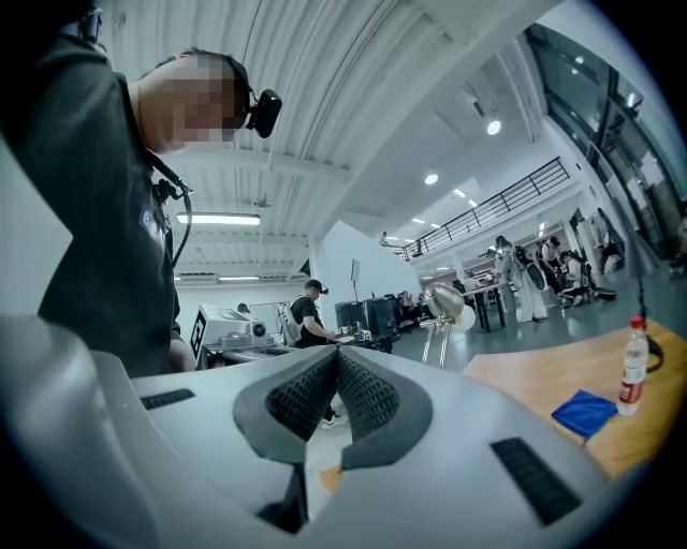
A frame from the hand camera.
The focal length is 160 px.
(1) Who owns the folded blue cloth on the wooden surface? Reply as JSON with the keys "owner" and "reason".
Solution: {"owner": null, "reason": "The photo doesn't show who owns the cloth, so I can't tell."}
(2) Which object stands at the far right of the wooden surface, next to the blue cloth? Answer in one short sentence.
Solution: It is a clear plastic bottle with a red cap.
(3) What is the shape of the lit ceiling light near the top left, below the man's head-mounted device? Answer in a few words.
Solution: A long, thin rectangle
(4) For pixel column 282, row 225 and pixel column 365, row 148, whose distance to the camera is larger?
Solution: pixel column 282, row 225
